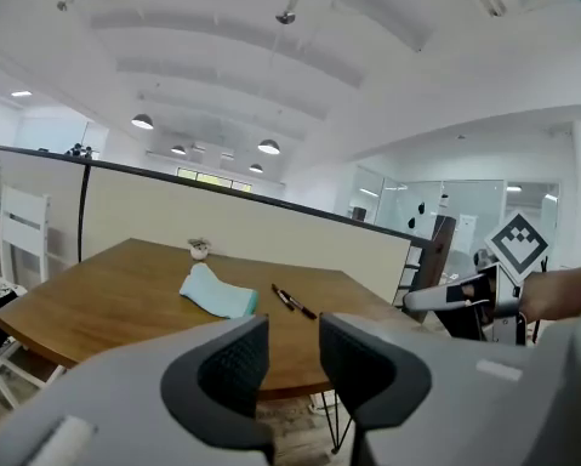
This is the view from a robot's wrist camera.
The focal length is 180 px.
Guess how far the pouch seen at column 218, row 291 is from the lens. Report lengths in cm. About 39.1 cm.
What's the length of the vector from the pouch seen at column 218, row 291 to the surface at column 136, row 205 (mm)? ~556 mm
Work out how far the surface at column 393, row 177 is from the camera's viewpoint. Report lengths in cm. I'd say 421.0 cm.
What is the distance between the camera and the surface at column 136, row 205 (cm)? Roughly 60.9 cm.
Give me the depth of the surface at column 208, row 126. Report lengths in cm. The camera is 479.3 cm from the surface at column 208, row 126.
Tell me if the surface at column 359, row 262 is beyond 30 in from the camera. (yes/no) Yes.
